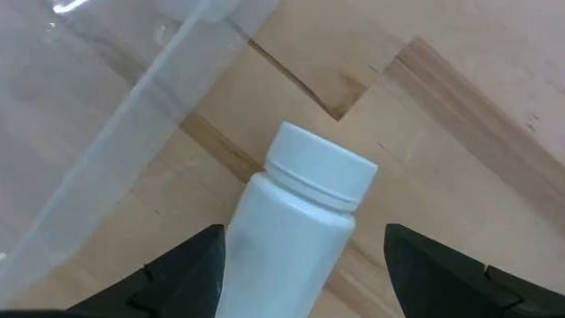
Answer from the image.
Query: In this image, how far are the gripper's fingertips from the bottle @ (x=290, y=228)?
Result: about 1.0 cm
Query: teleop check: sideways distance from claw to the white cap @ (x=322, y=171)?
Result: right by 0.2 cm
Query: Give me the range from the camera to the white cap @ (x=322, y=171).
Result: about 10.3 cm
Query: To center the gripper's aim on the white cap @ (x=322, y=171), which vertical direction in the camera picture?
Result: up
